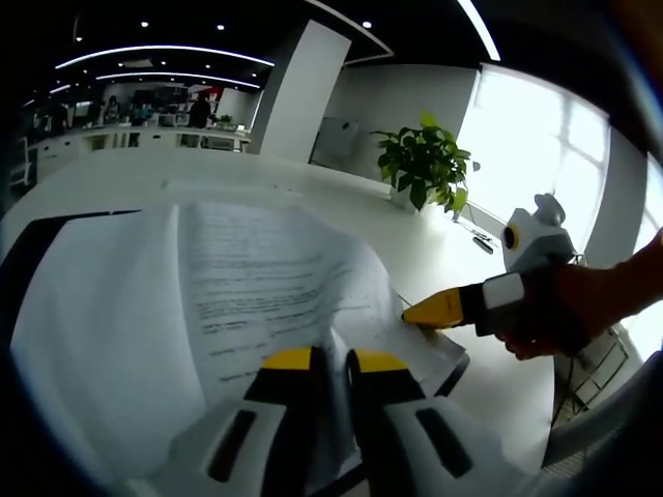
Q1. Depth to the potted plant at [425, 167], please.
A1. About 0.624 meters

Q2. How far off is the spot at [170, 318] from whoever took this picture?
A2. About 0.099 meters

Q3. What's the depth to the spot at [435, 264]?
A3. About 0.352 meters

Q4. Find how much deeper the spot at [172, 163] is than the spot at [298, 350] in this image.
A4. About 0.328 meters

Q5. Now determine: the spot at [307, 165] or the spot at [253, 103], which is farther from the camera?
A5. The spot at [253, 103]

